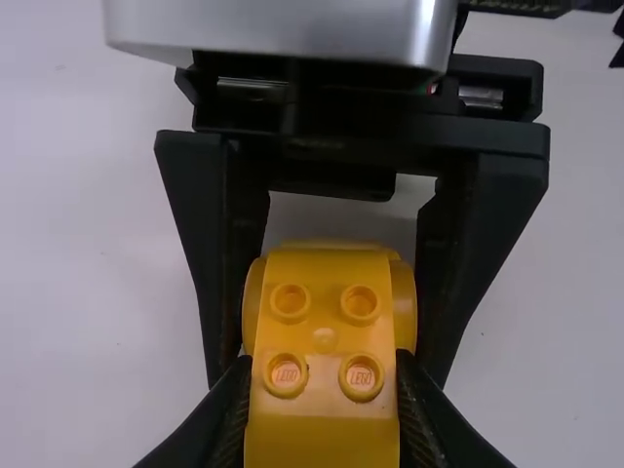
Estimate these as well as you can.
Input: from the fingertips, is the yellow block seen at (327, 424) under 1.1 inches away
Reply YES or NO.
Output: YES
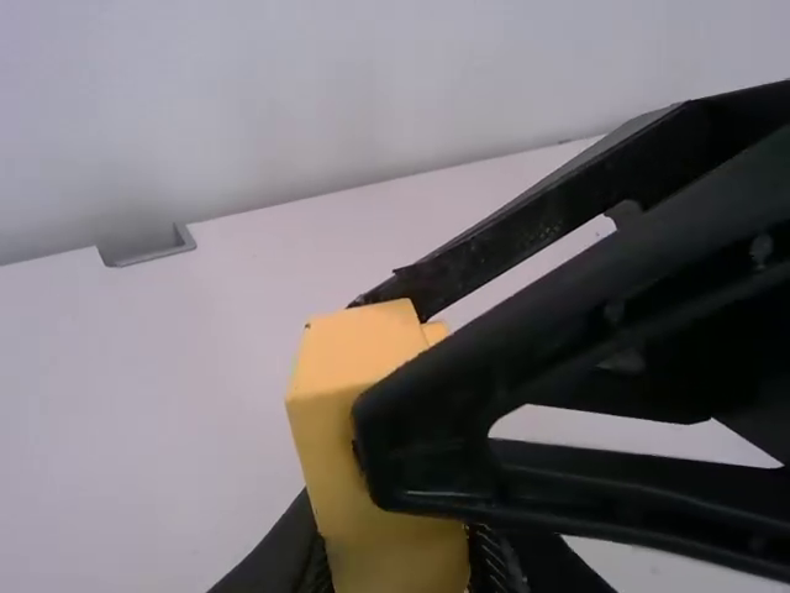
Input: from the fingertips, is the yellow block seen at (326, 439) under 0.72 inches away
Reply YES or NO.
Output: NO
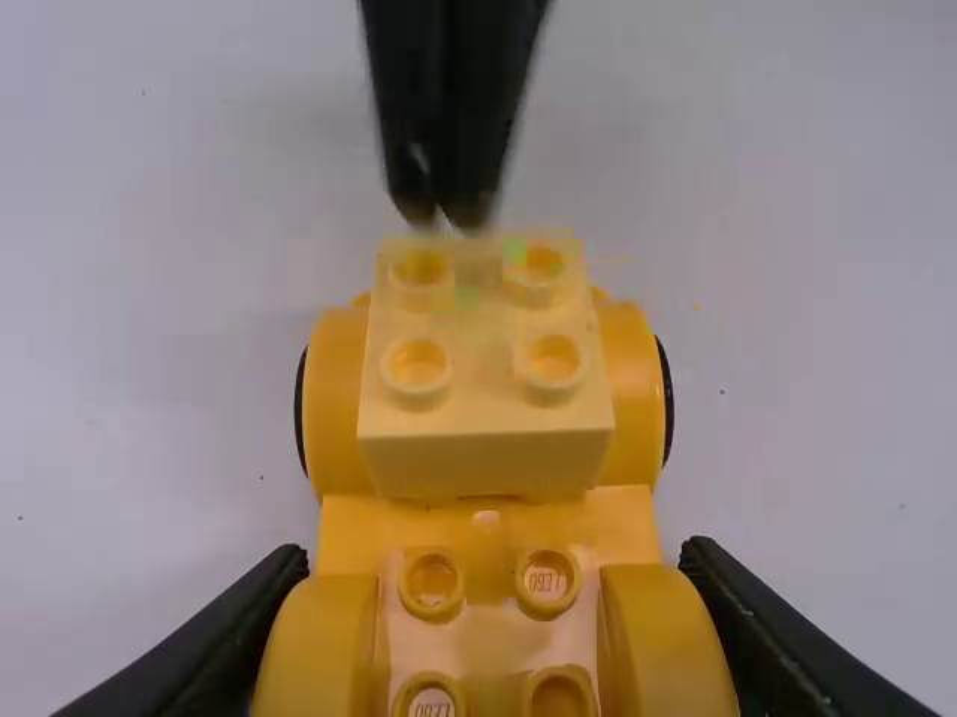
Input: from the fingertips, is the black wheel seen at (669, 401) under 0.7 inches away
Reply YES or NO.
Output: NO
